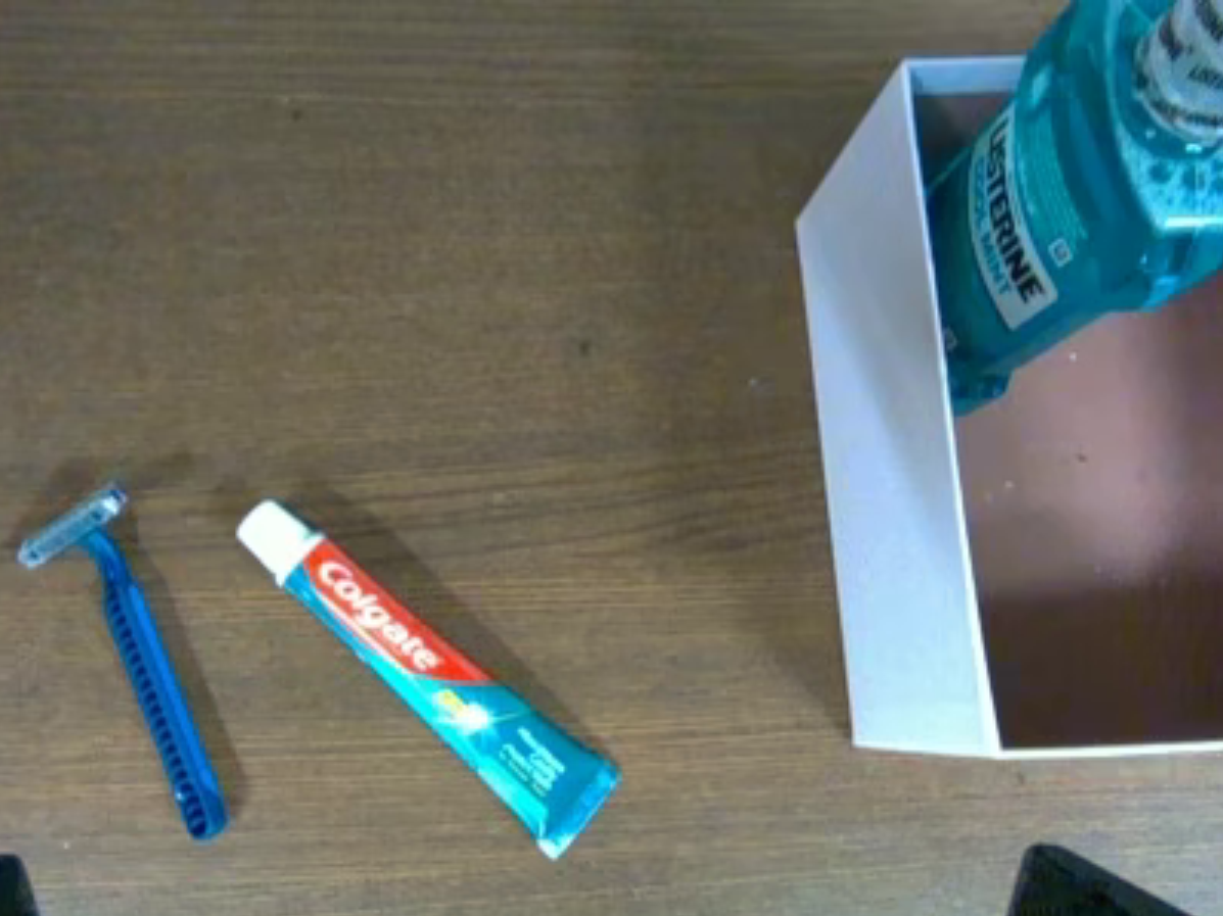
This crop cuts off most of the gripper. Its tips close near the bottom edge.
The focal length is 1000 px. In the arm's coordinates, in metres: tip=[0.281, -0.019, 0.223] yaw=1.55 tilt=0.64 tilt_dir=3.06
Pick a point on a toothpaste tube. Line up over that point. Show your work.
Toothpaste tube: pixel (541, 770)
Spot straight below the gripper: (498, 792)
Gap right in the picture ≈ 0.014 m
Gap up in the picture ≈ 0.006 m
Picture right, in the arm's axes = (cos(yaw), sin(yaw)) = (cos(1.55), sin(1.55)) = (0.021, 1.000)
Picture up, in the arm's axes = (-sin(yaw), cos(yaw)) = (-1.000, 0.021)
Move = gap right × picture right + gap up × picture up = 0.014 × (0.021, 1.000) + 0.006 × (-1.000, 0.021) = (-0.006, 0.014) m
Target = tip + move = (0.281, -0.019) + (-0.006, 0.014) = (0.275, -0.005) m
Distance to move = √((-0.006)² + 0.014²) = 0.015 m
Already lined up (within 0.02 m)? 0.015 < 0.02, so yes
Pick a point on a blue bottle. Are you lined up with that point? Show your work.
Blue bottle: pixel (1086, 200)
Spot straight below the gripper: (498, 792)
Gap right in the picture ≈ 0.137 m
Gap up in the picture ≈ 0.143 m
Picture right, in the arm's axes = (cos(yaw), sin(yaw)) = (cos(1.55), sin(1.55)) = (0.021, 1.000)
Picture up, in the arm's axes = (-sin(yaw), cos(yaw)) = (-1.000, 0.021)
Move = gap right × picture right + gap up × picture up = 0.137 × (0.021, 1.000) + 0.143 × (-1.000, 0.021) = (-0.140, 0.140) m
Target = tip + move = (0.281, -0.019) + (-0.140, 0.140) = (0.141, 0.121) m
Distance to move = √((-0.140)² + 0.140²) = 0.198 m
Lined up (within 0.02 m)? 0.198 ≥ 0.02, so no
